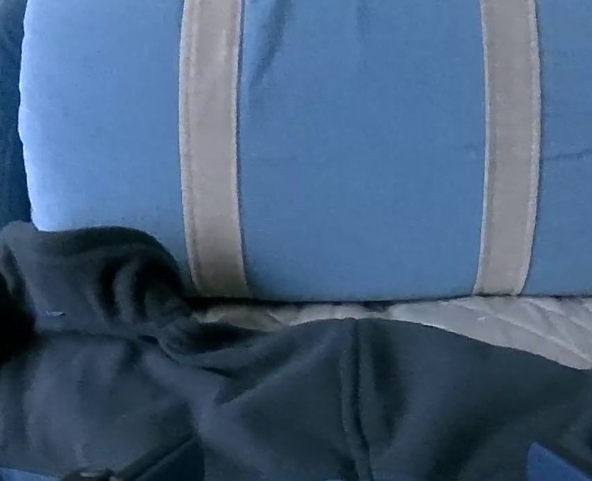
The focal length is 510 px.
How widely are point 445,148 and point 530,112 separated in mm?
70

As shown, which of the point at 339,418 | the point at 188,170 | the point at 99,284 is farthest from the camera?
the point at 188,170

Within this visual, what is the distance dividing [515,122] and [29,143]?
15.36 inches

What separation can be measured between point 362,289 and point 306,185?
0.093 metres

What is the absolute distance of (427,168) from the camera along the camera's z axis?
358 mm

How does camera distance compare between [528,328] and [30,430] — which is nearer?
[30,430]

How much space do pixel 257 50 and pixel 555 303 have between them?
30.5 cm

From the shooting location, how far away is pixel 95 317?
1.097ft

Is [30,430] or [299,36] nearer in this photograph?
[30,430]

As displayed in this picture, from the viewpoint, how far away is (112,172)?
0.382 metres

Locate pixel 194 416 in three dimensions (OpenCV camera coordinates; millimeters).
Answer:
(-65, 106, 300)

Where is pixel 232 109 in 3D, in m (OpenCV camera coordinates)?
(-0.047, -0.095, 0.360)

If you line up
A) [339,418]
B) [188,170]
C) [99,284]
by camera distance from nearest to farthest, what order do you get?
[339,418], [99,284], [188,170]

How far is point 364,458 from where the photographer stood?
259mm

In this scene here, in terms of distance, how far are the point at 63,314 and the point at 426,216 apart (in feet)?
0.896

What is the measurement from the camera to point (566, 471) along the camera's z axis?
0.289ft

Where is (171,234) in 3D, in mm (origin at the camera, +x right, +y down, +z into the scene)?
(-96, -6, 389)

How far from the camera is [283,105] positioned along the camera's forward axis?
1.169ft

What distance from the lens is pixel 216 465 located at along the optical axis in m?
0.268

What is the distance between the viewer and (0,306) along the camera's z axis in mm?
351

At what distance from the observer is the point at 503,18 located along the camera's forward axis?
0.328 metres

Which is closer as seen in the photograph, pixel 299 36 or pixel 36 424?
pixel 36 424

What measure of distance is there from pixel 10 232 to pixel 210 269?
0.529 ft
